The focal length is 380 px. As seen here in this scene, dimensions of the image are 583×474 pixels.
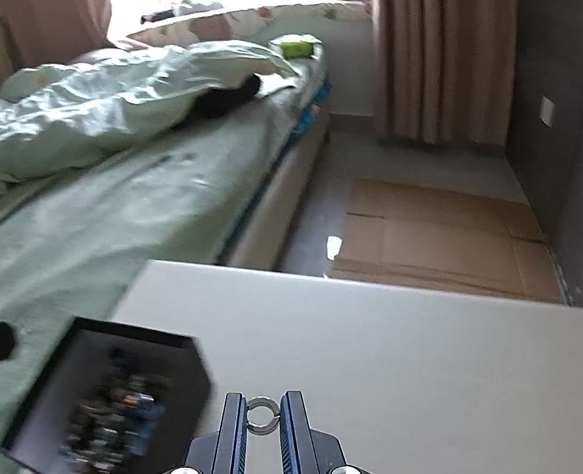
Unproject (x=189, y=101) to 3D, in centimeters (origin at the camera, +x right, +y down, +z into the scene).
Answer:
(-19.6, -27.8, 70.3)

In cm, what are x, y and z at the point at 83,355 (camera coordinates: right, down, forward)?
(-15.4, 8.2, 23.6)

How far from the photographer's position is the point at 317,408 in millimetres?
233

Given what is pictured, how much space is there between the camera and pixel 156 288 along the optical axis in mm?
342

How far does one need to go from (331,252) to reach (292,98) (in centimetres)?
44.3

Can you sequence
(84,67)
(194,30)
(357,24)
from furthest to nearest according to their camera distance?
(194,30) → (357,24) → (84,67)

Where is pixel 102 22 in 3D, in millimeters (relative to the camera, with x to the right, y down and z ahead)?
(-882, -1125, 1478)

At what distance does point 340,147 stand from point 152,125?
108.2 cm

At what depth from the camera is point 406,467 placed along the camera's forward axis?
192 millimetres

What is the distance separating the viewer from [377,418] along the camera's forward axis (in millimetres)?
223

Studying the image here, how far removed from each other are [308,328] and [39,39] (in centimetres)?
231.7

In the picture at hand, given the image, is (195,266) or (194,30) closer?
(195,266)

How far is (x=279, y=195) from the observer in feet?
2.934

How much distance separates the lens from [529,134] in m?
1.202

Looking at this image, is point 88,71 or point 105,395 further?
point 88,71

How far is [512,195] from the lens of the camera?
1.278m

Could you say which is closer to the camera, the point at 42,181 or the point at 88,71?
the point at 42,181

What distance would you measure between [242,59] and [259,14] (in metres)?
0.989

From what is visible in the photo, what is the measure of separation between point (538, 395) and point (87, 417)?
32.5cm

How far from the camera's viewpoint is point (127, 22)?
6.184ft

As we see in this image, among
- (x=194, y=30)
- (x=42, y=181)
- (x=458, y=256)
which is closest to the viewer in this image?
(x=42, y=181)

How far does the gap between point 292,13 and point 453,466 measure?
67.96 inches

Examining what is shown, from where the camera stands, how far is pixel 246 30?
1.560 m
